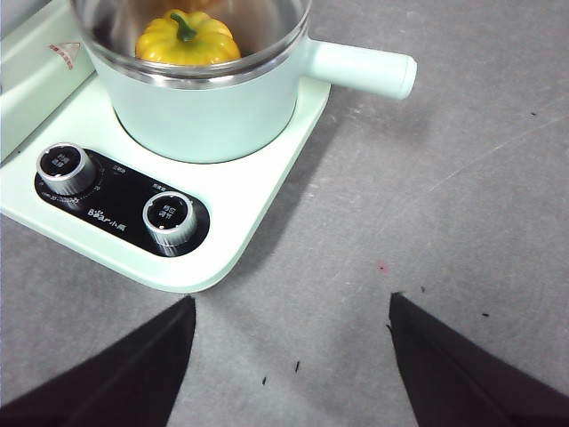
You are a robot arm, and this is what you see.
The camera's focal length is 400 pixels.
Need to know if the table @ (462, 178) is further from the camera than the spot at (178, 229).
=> yep
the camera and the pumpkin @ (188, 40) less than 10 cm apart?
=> nope
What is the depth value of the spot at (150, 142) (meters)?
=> 0.303 m
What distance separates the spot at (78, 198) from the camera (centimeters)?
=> 28.7 cm
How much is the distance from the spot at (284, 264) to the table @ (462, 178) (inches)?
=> 7.8 in
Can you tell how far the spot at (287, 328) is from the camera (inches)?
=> 12.3 in
